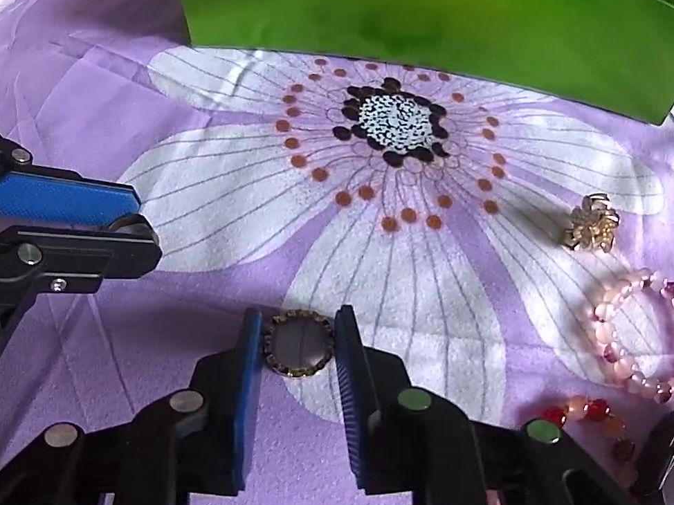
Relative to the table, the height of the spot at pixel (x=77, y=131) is 0.0 inches.
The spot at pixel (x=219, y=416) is 1.6 inches above the table.
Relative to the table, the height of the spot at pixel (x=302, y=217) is 0.0 inches.
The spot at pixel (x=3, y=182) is 1.7 inches above the table.
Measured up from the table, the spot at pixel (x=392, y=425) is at 1.7 inches.
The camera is 5.0 inches above the table.
